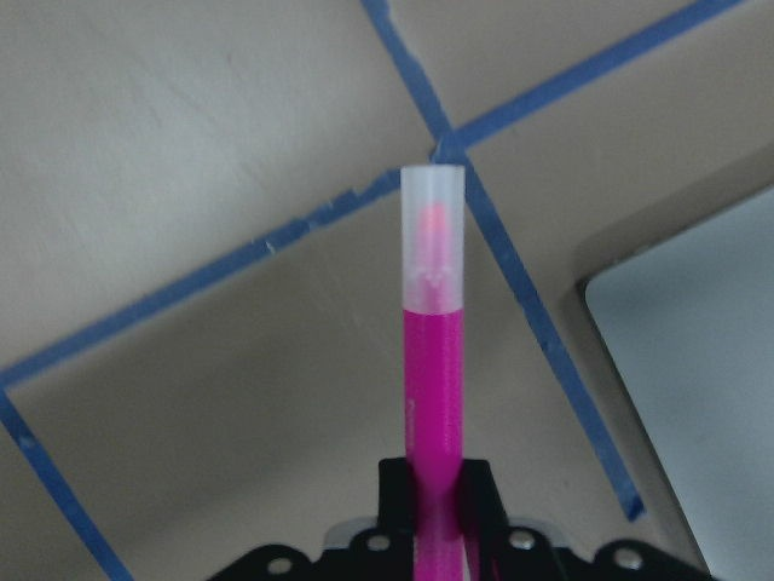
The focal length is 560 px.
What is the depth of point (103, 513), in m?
0.272
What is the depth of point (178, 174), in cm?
24.6
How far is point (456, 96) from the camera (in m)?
0.242
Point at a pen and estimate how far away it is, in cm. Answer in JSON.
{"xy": [431, 188], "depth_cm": 14.1}
